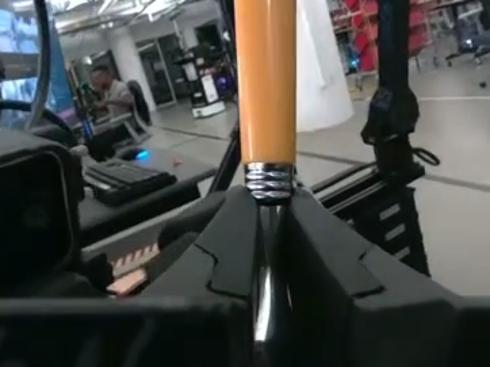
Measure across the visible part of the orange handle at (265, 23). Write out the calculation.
True size ≈ 1.3 cm
Endpoints: (235, 24), (295, 23)
Size in the image = √((295 − 235)² + (24 − 23)²) = 60 px
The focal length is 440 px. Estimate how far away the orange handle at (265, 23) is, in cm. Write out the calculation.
Depth = focal length × true size / size in the image = 440 × 1.3 / 60 = 9.5 cm
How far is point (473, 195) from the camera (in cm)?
242.8
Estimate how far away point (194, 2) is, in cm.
557.7
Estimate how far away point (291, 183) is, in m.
0.10
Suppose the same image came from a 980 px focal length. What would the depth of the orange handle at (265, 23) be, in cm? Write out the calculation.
Depth = focal length × true size / size in the image = 980 × 1.3 / 60 = 21.2 cm
